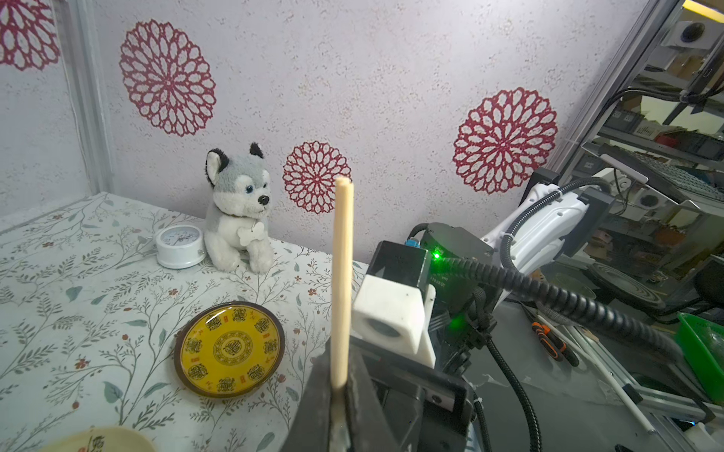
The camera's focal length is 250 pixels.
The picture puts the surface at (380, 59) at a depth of 0.513 m.
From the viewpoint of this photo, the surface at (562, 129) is 0.534 m away.
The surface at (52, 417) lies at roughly 0.277 m from the camera.
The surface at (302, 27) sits 0.506 m from the camera.
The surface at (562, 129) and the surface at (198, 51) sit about 0.791 m from each other.
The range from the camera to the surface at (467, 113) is 0.537 m.
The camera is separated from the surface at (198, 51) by 0.547 m.
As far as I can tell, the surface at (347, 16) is 0.491 m from the camera.
